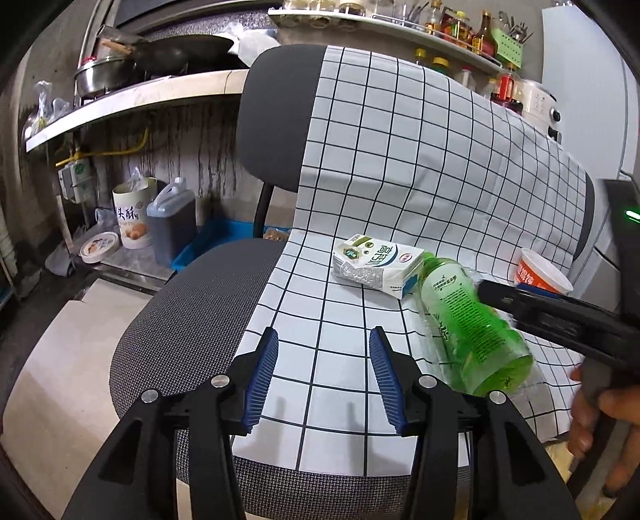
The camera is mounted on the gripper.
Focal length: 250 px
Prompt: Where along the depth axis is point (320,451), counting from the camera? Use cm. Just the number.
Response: 13.9

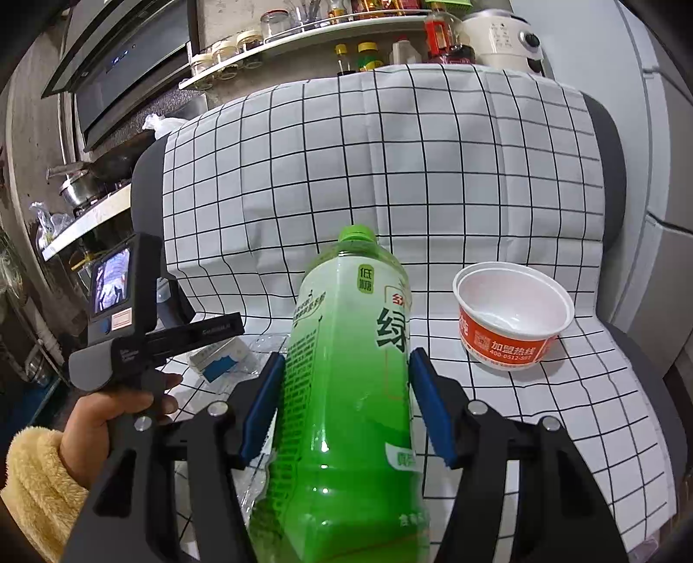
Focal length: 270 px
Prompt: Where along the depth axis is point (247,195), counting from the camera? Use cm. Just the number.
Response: 31.6

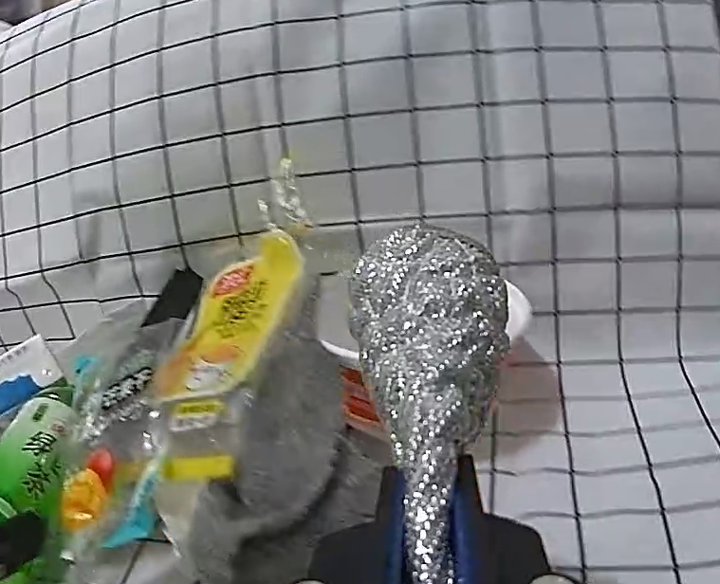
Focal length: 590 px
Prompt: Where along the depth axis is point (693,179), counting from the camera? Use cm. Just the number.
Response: 35.8

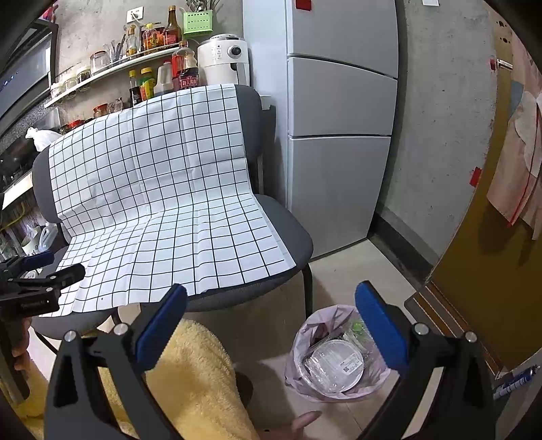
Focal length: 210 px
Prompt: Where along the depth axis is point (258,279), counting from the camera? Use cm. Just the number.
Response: 36.9

